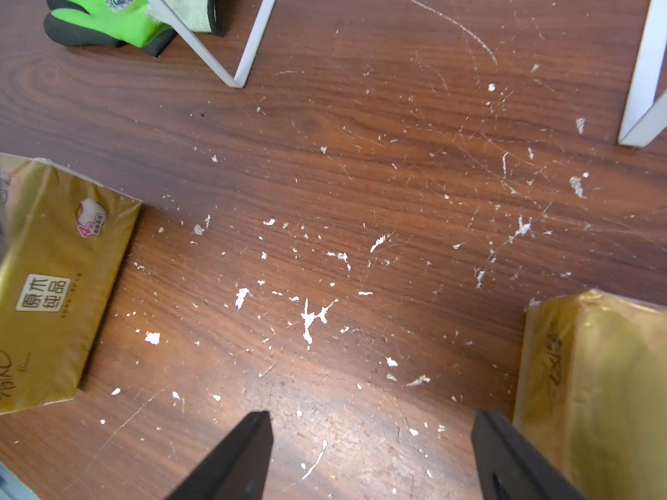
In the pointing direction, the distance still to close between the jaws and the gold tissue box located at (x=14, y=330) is 9 cm.
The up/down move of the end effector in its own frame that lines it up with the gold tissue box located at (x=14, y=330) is 4 cm down.
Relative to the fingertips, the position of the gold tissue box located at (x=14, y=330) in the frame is higher.
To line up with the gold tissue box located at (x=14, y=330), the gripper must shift left.
